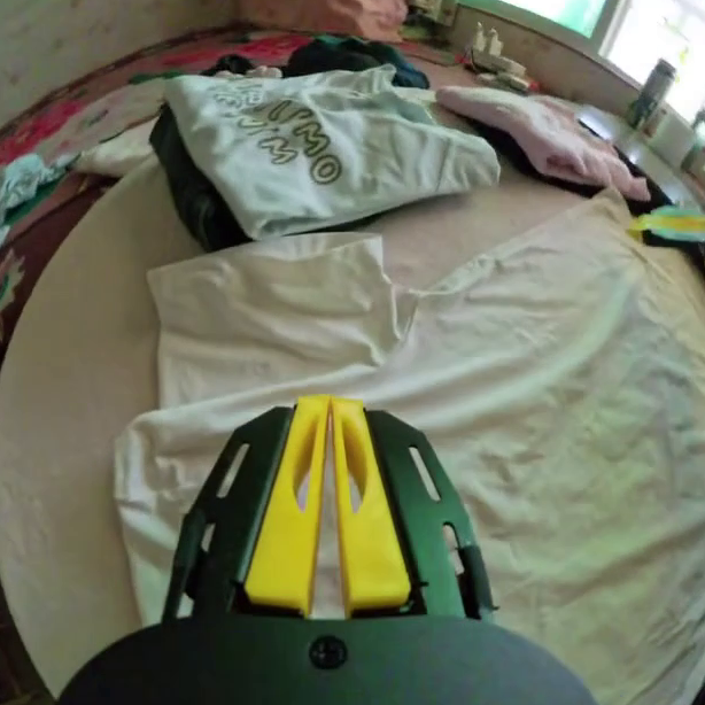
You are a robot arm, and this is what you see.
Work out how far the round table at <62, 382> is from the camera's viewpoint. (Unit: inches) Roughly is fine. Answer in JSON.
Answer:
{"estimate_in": 7}
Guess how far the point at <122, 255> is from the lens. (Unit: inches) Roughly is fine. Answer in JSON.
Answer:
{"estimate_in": 9}
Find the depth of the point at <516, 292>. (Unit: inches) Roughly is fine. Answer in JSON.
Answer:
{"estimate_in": 10}
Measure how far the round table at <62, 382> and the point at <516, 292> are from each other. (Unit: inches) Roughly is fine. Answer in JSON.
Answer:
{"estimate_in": 14}
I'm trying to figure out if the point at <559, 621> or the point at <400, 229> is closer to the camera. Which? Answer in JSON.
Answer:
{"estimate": "point at <559, 621>"}
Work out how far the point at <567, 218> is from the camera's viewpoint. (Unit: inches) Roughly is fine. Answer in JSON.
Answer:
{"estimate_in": 13}
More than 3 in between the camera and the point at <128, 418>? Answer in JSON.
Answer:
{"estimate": true}
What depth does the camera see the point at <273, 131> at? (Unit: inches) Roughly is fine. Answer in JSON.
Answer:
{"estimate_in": 9}
